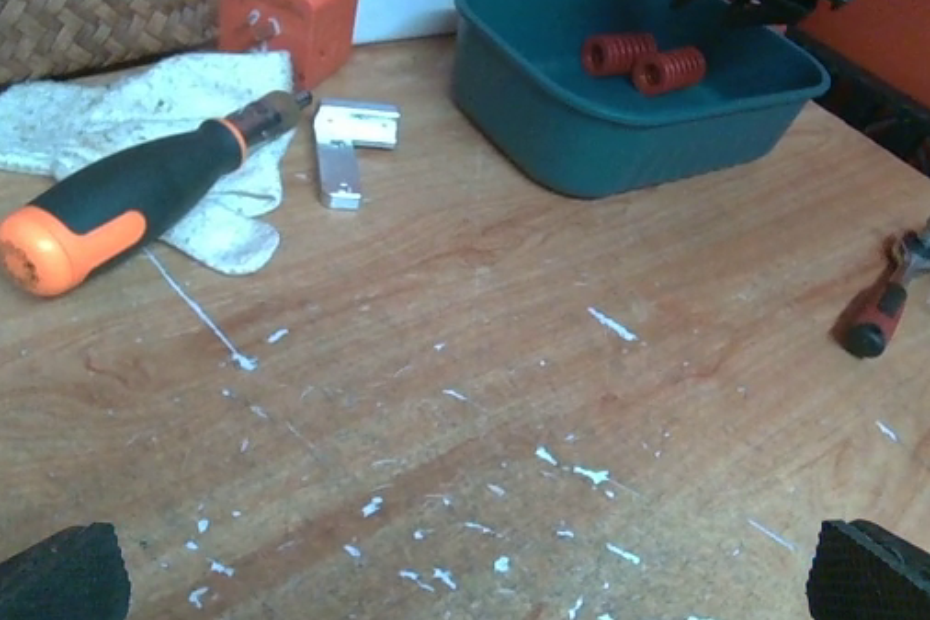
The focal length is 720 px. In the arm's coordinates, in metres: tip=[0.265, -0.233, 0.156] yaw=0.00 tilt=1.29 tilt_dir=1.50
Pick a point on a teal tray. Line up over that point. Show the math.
Teal tray: pixel (589, 138)
Spot straight below the gripper: below the image
Error right in the image ~ 0.087 m
Error up in the image ~ 0.292 m
Image right, in the arm's axes = (cos(yaw), sin(yaw)) = (cos(0.00), sin(0.00)) = (1.000, 0.000)
Image up, in the arm's axes = (-sin(yaw), cos(yaw)) = (0.000, 1.000)
Move = error right * image right + error up * image up = 0.087 * (1.000, 0.000) + 0.292 * (0.000, 1.000) = (0.087, 0.292) m
New position = tip + move = (0.265, -0.233) + (0.087, 0.292) = (0.352, 0.059) m
Length of the move = sqrt(0.087**2 + 0.292**2) = 0.305 m
Lined up before the move (within 0.02 m)? 0.305 >= 0.02, so no
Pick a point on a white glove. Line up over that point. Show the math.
White glove: pixel (46, 129)
Spot straight below the gripper: below the image
Error right in the image ~ -0.177 m
Error up in the image ~ 0.259 m
Image right, in the arm's axes = (cos(yaw), sin(yaw)) = (cos(0.00), sin(0.00)) = (1.000, 0.000)
Image up, in the arm's axes = (-sin(yaw), cos(yaw)) = (0.000, 1.000)
Move = error right * image right + error up * image up = -0.177 * (1.000, 0.000) + 0.259 * (0.000, 1.000) = (-0.177, 0.259) m
New position = tip + move = (0.265, -0.233) + (-0.177, 0.259) = (0.088, 0.026) m
Length of the move = sqrt((-0.177)**2 + 0.259**2) = 0.314 m
Lined up before the move (within 0.02 m)? 0.314 >= 0.02, so no
